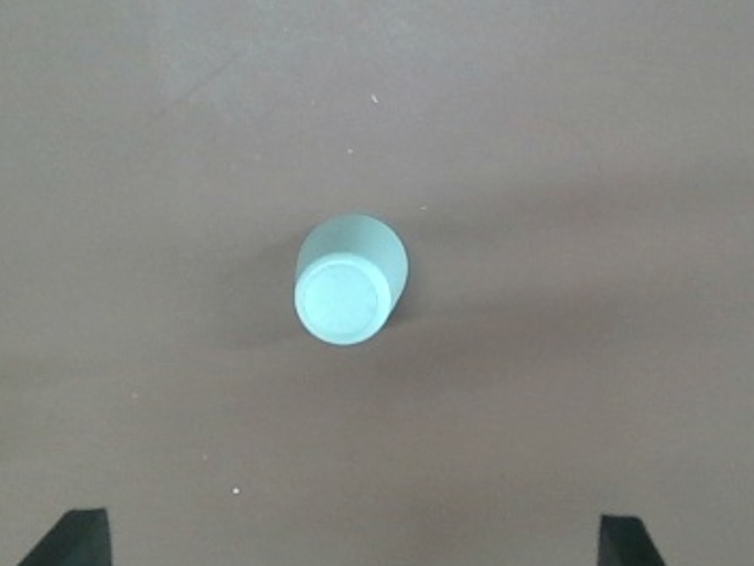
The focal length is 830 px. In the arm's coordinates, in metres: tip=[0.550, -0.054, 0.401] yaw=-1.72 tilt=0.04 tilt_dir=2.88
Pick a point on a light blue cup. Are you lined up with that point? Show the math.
Light blue cup: pixel (353, 257)
Spot straight below the gripper: (398, 227)
Offset right in the picture: about -0.025 m
Offset up in the picture: about -0.006 m
Picture right, in the arm's axes = (cos(yaw), sin(yaw)) = (cos(-1.72), sin(-1.72)) = (-0.149, -0.989)
Picture up, in the arm's axes = (-sin(yaw), cos(yaw)) = (0.989, -0.149)
Move = offset right * picture right + offset up * picture up = -0.025 * (-0.149, -0.989) + (-0.006) * (0.989, -0.149) = (-0.002, 0.026) m
Goal = tip + move = (0.550, -0.054) + (-0.002, 0.026) = (0.548, -0.028) m
Length of the move = sqrt((-0.002)^2 + 0.026^2) = 0.026 m
Lined up (within 0.02 m)? 0.026 >= 0.02, so no
